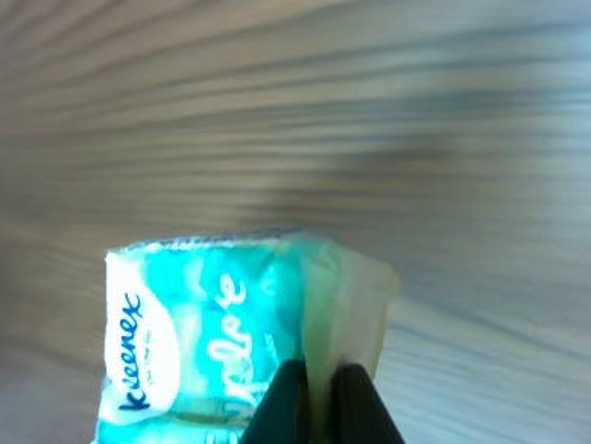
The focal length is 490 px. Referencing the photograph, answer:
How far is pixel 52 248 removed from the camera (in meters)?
0.27

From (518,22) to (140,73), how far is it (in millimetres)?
160

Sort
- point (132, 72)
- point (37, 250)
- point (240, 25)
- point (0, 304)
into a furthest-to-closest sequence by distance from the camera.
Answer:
point (0, 304), point (37, 250), point (132, 72), point (240, 25)

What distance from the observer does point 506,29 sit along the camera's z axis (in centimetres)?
16.3

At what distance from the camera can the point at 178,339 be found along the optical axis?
4.12 inches

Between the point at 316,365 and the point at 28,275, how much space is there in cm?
24.5

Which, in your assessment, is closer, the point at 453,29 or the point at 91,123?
the point at 453,29

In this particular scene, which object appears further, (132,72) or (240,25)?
(132,72)

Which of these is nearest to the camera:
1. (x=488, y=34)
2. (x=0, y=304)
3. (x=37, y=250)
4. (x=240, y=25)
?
(x=488, y=34)

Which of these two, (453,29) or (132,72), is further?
(132,72)

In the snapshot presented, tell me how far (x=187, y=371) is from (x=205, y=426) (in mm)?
12

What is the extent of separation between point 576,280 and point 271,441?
14.7 cm

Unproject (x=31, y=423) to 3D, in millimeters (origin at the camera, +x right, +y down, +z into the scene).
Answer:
(-154, 118, 302)

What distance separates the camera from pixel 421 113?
0.18 m

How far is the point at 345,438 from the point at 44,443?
297 millimetres

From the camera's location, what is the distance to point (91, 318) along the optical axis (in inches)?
10.48

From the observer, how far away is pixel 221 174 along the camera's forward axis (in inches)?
8.62

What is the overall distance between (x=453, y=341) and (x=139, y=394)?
12.5 cm

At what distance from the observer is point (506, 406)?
0.617 ft

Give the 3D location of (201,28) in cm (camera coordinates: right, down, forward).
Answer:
(-4.0, -8.2, 21.0)

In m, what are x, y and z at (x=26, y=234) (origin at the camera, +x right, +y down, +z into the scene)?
(-0.143, 0.007, 0.274)

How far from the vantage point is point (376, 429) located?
0.217 ft

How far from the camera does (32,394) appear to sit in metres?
0.30
